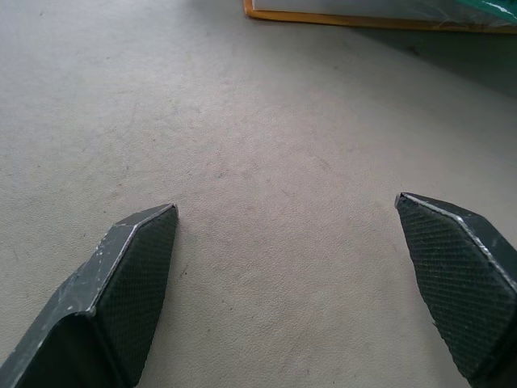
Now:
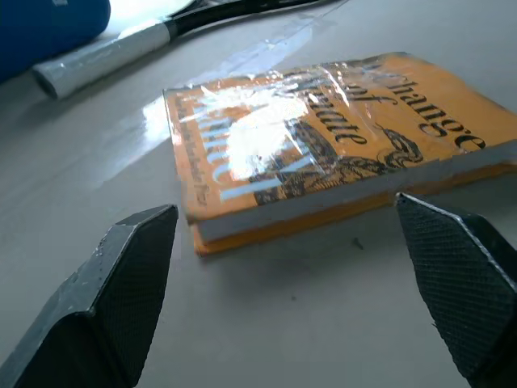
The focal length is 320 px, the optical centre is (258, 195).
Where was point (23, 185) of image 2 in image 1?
out of view
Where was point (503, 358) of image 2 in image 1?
on the gripper
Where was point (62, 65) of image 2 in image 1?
out of view
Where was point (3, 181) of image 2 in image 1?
out of view
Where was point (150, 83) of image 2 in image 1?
out of view
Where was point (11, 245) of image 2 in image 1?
out of view
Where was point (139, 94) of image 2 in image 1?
out of view
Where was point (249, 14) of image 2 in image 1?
out of view
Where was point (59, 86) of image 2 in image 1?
out of view
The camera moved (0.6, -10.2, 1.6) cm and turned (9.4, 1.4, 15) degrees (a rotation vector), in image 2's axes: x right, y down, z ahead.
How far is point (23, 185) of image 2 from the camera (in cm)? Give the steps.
Match in image 1: out of view, so can't triangulate
Depth by eye ≈ 20.5 cm
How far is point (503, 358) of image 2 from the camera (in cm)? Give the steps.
Match in image 1: it moves with the camera, so can't triangulate
Depth by eye ≈ 6.2 cm
